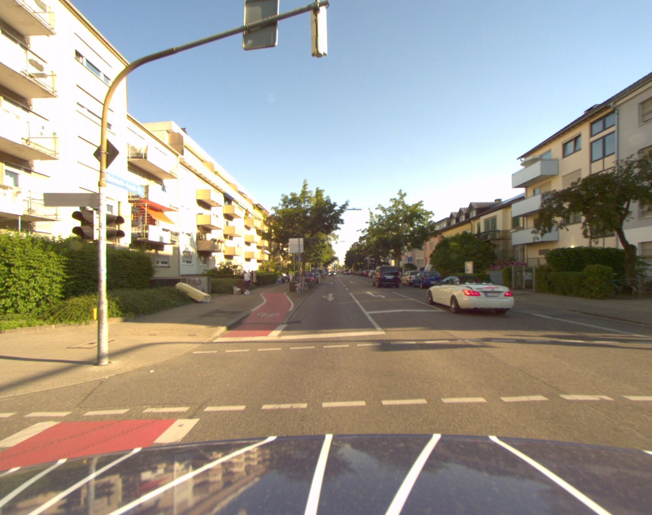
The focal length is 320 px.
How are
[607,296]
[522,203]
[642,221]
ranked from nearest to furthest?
[607,296] < [642,221] < [522,203]

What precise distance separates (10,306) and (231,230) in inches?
1290

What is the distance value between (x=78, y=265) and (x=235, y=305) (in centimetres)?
630

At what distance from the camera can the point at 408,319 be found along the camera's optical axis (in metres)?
9.87

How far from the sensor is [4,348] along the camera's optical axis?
24.5 ft

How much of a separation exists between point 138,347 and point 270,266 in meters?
46.8

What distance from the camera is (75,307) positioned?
386 inches

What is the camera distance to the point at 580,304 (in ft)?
41.2

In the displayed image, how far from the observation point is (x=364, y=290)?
23.3 meters

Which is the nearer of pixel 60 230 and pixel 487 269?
pixel 60 230

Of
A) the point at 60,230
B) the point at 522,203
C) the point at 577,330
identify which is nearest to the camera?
the point at 577,330

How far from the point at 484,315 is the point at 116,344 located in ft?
35.9

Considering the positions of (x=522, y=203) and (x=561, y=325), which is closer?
(x=561, y=325)

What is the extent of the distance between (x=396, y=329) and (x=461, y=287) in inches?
145

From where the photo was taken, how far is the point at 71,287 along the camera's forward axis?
1099cm

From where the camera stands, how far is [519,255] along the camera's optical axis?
32.5m

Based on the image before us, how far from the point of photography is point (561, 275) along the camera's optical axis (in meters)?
15.9

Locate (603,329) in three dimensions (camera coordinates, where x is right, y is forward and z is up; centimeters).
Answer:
(726, 818, -190)

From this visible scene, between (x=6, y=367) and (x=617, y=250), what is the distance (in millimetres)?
24423

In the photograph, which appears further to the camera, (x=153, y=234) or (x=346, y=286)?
(x=346, y=286)

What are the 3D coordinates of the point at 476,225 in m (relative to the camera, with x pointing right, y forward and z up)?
(19.62, 41.82, 4.14)

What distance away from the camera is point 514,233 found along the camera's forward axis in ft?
99.3

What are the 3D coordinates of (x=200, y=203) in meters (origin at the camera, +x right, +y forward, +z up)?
(-13.53, 35.01, 5.74)
